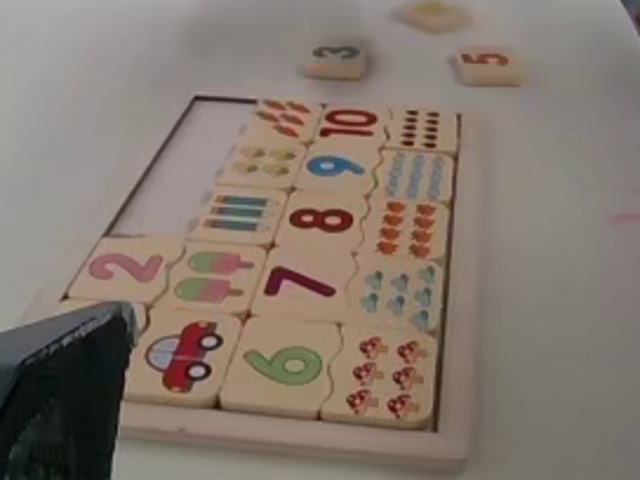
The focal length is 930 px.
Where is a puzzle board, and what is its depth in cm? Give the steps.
Location: (290, 245)
Opposite edges: (62, 269), (475, 289)
Size in pixels = sqrt((475 - 62)^2 + (289 - 269)^2) = 413 px
True size ≈ 12.7 cm
Depth = focal length * true size / size in pixels = 930 * 12.7 / 413 = 28.6 cm
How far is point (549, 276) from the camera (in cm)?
29.3
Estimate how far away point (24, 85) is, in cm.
40.2
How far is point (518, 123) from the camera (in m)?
0.385
